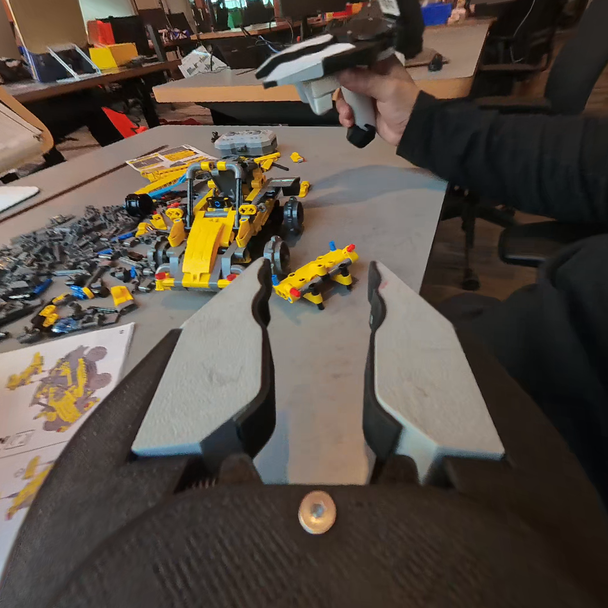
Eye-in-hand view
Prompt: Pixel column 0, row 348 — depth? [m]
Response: Roughly 0.276 m from the viewpoint.

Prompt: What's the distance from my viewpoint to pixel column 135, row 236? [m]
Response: The depth is 0.388 m.

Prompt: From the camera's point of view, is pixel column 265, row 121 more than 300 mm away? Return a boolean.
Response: true

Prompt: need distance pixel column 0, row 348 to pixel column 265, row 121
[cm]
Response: I get 72.0 cm.

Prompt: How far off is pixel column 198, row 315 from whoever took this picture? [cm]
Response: The camera is 9.9 cm from pixel column 198, row 315.

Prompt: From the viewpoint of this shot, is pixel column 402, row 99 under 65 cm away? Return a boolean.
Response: true

